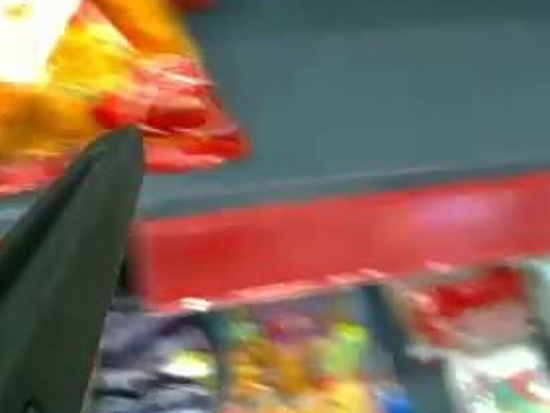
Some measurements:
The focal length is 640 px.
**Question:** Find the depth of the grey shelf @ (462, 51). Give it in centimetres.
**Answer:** About 34.6 centimetres.

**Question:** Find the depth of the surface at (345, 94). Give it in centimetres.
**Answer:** About 31.8 centimetres.

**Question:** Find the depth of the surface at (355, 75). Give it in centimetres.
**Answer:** About 33.0 centimetres.

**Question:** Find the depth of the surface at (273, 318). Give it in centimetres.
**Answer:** About 66.0 centimetres.

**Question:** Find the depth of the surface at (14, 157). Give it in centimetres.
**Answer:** About 25.3 centimetres.

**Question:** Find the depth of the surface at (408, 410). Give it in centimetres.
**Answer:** About 60.7 centimetres.

